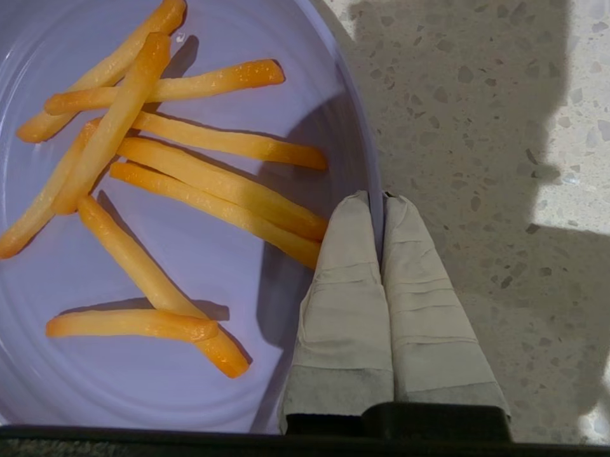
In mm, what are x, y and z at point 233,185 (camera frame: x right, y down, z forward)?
(-26, -16, 151)

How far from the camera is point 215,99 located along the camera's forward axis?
6.19 inches

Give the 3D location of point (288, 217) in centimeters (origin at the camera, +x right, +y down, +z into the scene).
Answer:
(-0.6, -0.4, 14.2)

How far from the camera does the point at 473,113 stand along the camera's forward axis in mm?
126

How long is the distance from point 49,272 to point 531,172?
202 mm

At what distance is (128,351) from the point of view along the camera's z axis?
0.584ft

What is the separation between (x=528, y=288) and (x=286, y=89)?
4.15 inches

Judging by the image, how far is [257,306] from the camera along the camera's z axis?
0.15 meters

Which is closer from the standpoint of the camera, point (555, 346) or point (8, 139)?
point (555, 346)

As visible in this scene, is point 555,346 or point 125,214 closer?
point 555,346

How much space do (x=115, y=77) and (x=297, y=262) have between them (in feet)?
0.35

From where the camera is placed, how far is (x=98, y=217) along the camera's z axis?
173 mm

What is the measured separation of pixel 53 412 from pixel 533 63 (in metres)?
0.23

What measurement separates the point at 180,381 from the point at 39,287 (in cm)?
8.2

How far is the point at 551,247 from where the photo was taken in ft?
0.39

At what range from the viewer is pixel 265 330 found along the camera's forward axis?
154 mm

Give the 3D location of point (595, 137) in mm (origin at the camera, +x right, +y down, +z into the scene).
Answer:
(85, -27, 113)

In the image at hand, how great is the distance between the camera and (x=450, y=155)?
0.13 m

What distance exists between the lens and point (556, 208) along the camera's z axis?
118 millimetres

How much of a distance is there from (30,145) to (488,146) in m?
0.20

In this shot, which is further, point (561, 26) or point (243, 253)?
point (243, 253)
